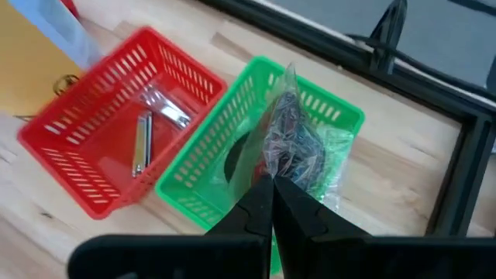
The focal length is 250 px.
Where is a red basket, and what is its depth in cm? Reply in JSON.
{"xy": [78, 136], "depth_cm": 25.5}
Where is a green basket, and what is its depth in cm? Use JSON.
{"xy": [198, 170], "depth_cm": 23.9}
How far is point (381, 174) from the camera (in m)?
0.254
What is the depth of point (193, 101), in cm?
27.7
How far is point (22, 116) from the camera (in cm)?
23.2
